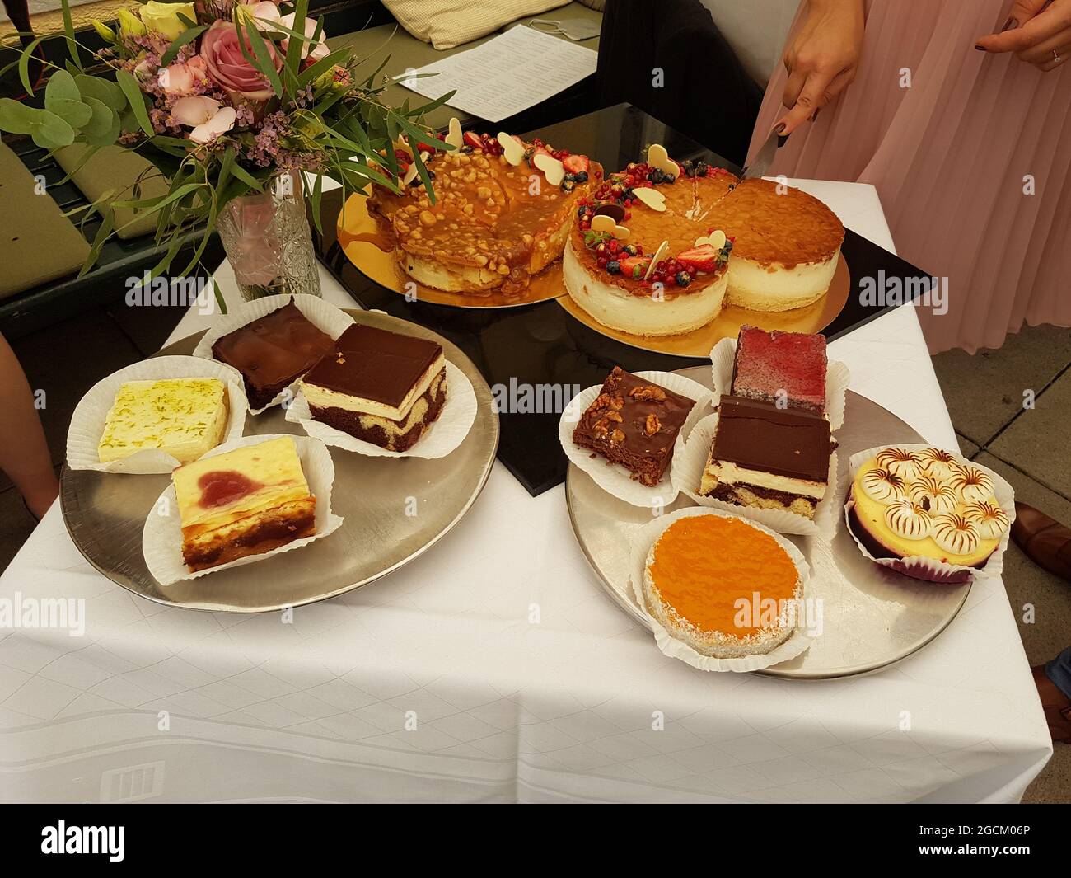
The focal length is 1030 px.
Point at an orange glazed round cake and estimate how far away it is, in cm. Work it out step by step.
Location: (721, 585)
Endpoints: (652, 548), (792, 627)
Apparent size = √((792 − 652)² + (627 − 548)²) = 161 px
Actual size ≈ 8.6 cm
Distance = focal length × actual size ÷ apparent size = 1030 × 8.6 ÷ 161 = 55.0 cm
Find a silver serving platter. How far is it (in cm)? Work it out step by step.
Location: (311, 564)
Endpoints: (86, 557), (491, 464)
Apparent size = √((491 − 86)² + (557 − 464)²) = 416 px
Actual size ≈ 24.1 cm
Distance = focal length × actual size ÷ apparent size = 1030 × 24.1 ÷ 416 = 59.7 cm
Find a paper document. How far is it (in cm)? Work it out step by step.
Location: (506, 74)
Endpoints: (403, 85), (596, 57)
Apparent size = √((596 − 403)² + (85 − 57)²) = 195 px
Actual size ≈ 24.8 cm
Distance = focal length × actual size ÷ apparent size = 1030 × 24.8 ÷ 195 = 131.0 cm
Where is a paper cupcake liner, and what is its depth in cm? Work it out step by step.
Location: (171, 525)
Endpoints: (143, 553), (332, 471)
Apparent size = √((332 − 143)² + (553 − 471)²) = 206 px
Actual size ≈ 11.6 cm
Distance = focal length × actual size ÷ apparent size = 1030 × 11.6 ÷ 206 = 58.0 cm
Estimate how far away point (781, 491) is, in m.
0.597
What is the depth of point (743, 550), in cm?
56.0
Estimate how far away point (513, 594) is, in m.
0.591
